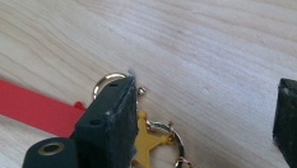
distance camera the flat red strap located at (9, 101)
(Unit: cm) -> 14.8
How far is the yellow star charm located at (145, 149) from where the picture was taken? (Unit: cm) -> 13.5
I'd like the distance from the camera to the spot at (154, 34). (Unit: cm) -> 16.1
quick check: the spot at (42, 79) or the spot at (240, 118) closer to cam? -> spot at (240, 118)
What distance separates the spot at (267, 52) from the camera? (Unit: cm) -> 14.8
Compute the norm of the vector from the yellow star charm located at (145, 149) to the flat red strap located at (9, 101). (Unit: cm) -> 7.3
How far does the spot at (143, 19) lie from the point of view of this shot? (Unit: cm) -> 16.5
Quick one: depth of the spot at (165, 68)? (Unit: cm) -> 15.3
